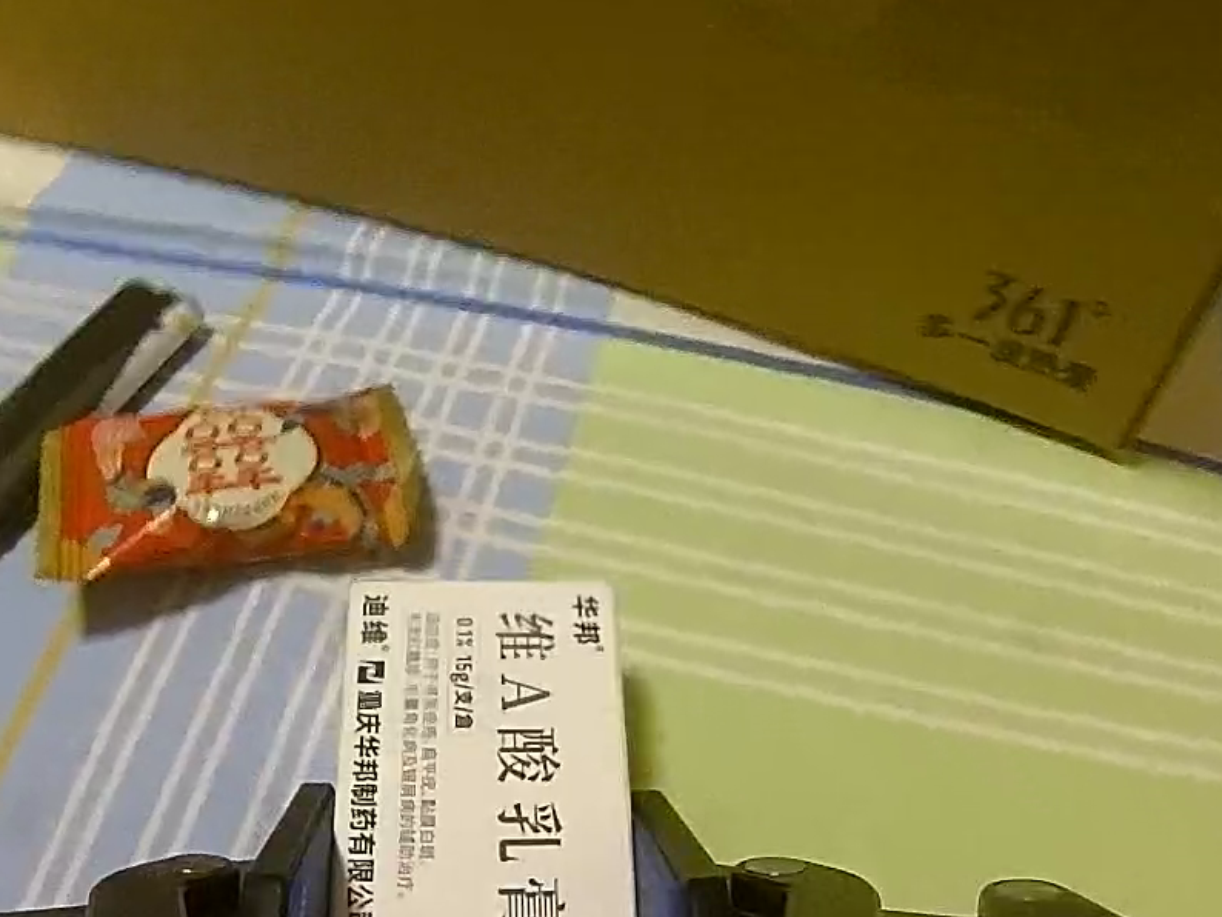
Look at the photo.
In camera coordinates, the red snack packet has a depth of 196 mm.
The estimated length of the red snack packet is 70 mm.
